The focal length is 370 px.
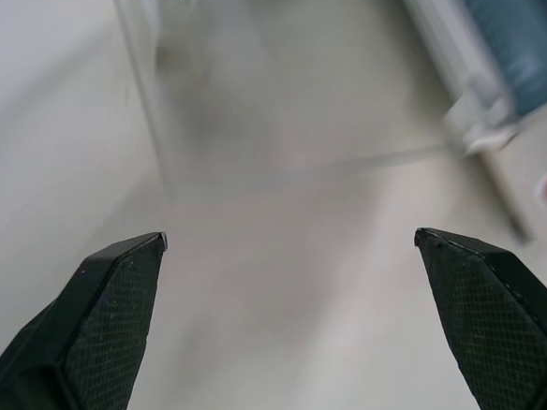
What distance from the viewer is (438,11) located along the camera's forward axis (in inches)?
6.70

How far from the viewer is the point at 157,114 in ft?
0.542

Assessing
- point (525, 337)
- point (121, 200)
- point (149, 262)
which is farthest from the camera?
point (121, 200)

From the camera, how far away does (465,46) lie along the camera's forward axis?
166 millimetres

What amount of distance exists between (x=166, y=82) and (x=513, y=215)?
186 mm

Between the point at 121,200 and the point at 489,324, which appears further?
the point at 121,200

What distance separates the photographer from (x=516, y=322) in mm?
62

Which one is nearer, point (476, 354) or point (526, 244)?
point (476, 354)

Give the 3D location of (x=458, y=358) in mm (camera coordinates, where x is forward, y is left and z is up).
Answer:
(80, -41, -34)

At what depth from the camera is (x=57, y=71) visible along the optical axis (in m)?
0.161

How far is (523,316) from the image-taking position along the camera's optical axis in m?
0.060

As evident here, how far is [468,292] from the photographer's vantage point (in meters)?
0.076

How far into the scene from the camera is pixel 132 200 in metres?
0.143

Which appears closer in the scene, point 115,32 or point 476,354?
point 476,354

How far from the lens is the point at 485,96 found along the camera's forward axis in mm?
167

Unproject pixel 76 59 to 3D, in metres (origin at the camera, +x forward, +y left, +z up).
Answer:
(0.167, 0.088, 0.065)

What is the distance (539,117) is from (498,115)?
0.016 m

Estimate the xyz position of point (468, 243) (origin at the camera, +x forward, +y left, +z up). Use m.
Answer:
(0.082, -0.044, -0.009)

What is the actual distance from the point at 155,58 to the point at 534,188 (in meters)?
0.183

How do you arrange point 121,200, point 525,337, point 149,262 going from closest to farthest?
point 525,337 → point 149,262 → point 121,200

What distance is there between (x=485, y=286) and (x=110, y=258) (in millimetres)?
74

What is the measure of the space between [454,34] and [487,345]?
0.150 metres
